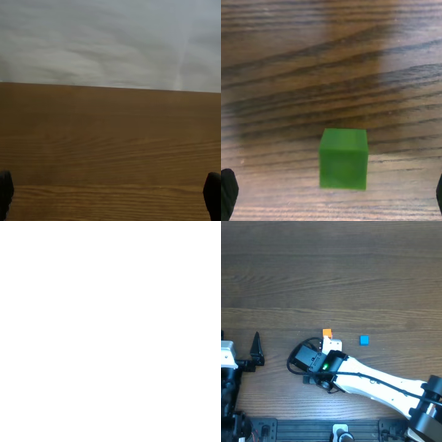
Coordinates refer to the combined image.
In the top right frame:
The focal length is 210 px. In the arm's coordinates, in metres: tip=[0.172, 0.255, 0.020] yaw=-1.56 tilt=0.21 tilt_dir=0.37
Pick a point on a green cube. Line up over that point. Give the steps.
Green cube: pixel (343, 158)
Spot straight below the gripper: (338, 170)
Error right in the picture ≈ 0.002 m
Error up in the picture ≈ 0.008 m
Picture right, in the arm's axes = (cos(yaw), sin(yaw)) = (cos(-1.56), sin(-1.56)) = (0.011, -1.000)
Picture up, in the arm's axes = (-sin(yaw), cos(yaw)) = (1.000, 0.011)
Move = error right × picture right + error up × picture up = 0.002 × (0.011, -1.000) + 0.008 × (1.000, 0.011) = (0.008, -0.002) m
Target = tip + move = (0.172, 0.255) + (0.008, -0.002) = (0.180, 0.253) m
Distance to move = √(0.008² + (-0.002)²) = 0.008 m
Lined up before moving (within 0.02 m)? 0.008 < 0.02, so yes
